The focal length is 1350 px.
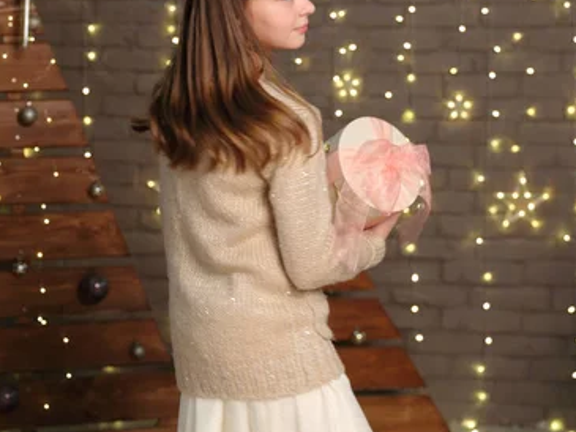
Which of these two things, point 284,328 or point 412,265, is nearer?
point 284,328

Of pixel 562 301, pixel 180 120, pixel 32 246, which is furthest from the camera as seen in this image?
pixel 562 301

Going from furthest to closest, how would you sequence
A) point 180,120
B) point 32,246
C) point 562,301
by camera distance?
point 562,301 → point 32,246 → point 180,120

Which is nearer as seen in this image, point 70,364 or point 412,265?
point 70,364

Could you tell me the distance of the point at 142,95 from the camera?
14.7ft

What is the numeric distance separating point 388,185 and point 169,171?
38 centimetres

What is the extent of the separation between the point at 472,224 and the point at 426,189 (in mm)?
2136

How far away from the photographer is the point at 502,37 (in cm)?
438

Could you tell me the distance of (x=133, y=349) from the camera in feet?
12.1

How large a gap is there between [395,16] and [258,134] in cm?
234

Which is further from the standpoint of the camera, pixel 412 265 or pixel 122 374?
pixel 412 265

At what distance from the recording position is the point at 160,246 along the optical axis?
4.54 metres

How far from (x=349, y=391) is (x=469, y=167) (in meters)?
2.19

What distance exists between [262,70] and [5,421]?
175 cm

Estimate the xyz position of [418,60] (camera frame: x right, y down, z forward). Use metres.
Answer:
(0.43, -0.51, 4.41)

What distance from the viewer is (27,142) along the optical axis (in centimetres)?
361

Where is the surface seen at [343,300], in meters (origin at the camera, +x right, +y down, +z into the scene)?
(0.17, 0.26, 4.21)

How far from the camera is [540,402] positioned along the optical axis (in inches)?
176

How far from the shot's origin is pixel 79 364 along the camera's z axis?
3655 millimetres

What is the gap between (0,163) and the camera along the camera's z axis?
3616 millimetres

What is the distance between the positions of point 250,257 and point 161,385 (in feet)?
5.13

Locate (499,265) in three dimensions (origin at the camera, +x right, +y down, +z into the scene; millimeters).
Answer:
(696, 164, 4434)

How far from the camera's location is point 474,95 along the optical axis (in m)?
4.40
